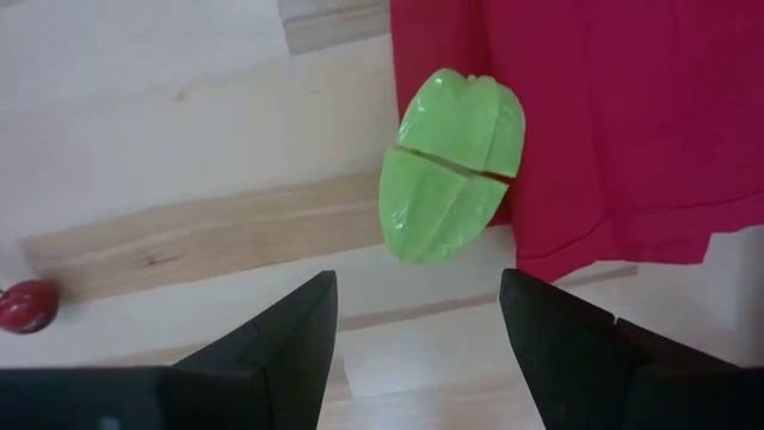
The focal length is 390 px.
Prompt: how much to nudge the hand left or right for the red cloth at pixel <597, 120>
Round it.
Response: Right: 7 centimetres

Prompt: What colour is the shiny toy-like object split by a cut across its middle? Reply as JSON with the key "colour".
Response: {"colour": "green"}

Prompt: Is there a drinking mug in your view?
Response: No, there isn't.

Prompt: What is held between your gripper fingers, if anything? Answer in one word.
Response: Nothing

